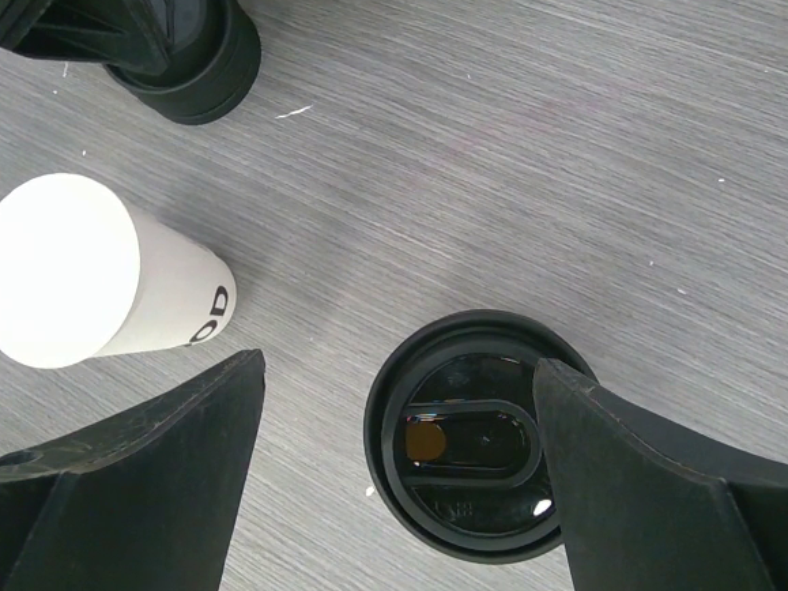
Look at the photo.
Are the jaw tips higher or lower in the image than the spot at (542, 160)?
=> In the image, the jaw tips appear lower than the spot at (542, 160).
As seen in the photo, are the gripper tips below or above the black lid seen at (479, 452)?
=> The gripper tips appear above the black lid seen at (479, 452) in the photo.
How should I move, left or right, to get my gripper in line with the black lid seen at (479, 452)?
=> Should be right.
